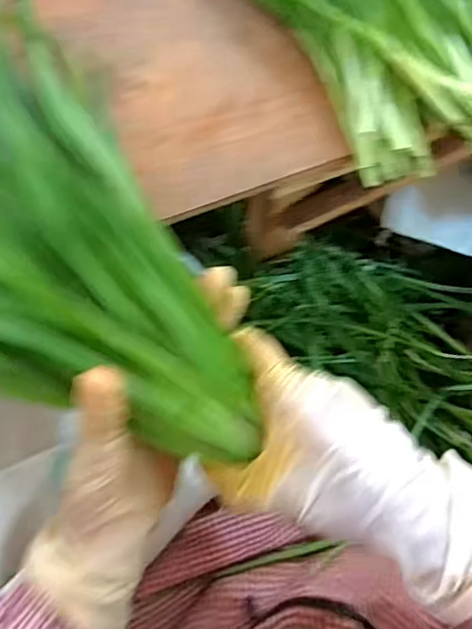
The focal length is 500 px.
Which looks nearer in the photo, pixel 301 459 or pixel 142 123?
pixel 301 459

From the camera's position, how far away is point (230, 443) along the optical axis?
0.832ft

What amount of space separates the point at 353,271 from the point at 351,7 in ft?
1.225

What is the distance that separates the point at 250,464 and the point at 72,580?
0.104 metres

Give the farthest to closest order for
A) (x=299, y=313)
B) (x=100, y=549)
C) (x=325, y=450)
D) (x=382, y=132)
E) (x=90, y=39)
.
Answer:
(x=299, y=313) > (x=90, y=39) > (x=382, y=132) > (x=100, y=549) > (x=325, y=450)

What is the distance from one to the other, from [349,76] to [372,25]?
4.0cm

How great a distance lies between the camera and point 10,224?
0.251 metres

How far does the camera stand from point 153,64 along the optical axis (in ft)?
1.194

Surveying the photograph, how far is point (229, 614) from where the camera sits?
0.358m

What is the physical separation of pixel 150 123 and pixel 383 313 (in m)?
0.396

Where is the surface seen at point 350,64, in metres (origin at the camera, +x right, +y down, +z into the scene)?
(0.081, -0.178, 0.339)

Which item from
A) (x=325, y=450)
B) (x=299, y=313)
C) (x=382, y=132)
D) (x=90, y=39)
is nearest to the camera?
(x=325, y=450)

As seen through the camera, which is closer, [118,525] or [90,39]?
[118,525]

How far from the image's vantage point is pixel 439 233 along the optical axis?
670mm

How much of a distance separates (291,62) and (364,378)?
341 millimetres

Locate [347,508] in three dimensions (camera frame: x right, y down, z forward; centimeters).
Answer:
(4.9, 8.4, 23.4)

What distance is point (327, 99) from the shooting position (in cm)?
35.0

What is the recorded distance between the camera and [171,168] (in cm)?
33.5

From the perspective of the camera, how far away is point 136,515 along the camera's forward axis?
27.3 cm

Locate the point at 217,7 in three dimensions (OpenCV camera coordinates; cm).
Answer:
(-1.5, -24.0, 36.7)

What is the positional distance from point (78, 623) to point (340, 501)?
5.71 inches

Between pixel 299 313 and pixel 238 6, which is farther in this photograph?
pixel 299 313

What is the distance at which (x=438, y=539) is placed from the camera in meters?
0.222
